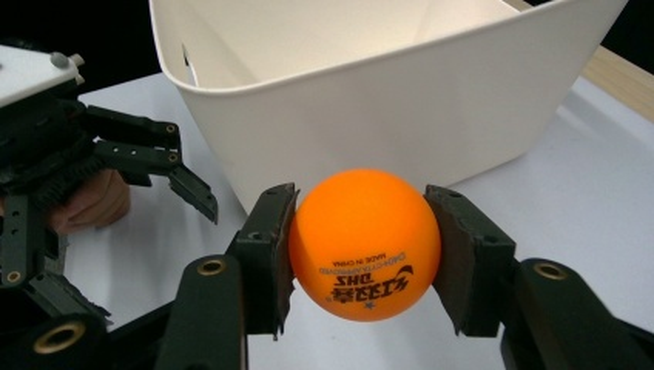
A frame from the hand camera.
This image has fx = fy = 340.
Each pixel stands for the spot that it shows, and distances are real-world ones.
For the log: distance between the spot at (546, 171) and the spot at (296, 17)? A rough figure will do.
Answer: 25cm
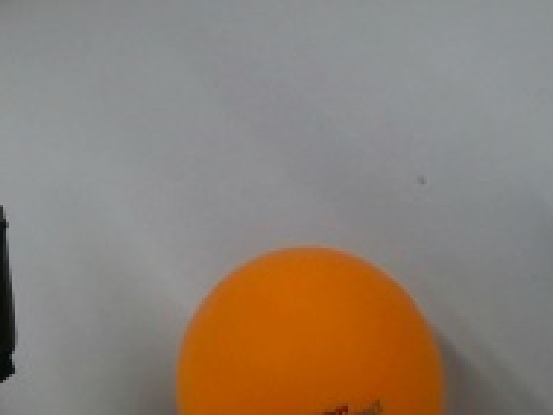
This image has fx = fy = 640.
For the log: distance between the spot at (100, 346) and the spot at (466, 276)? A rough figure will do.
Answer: 7cm
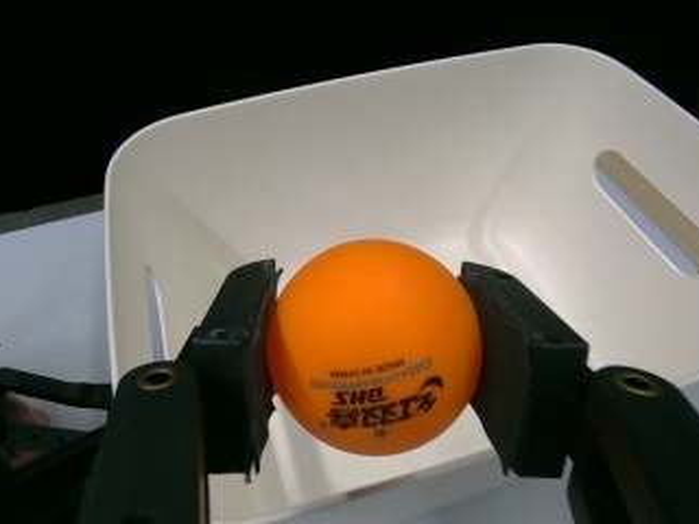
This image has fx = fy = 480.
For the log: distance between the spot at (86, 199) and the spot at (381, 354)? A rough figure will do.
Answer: 128cm
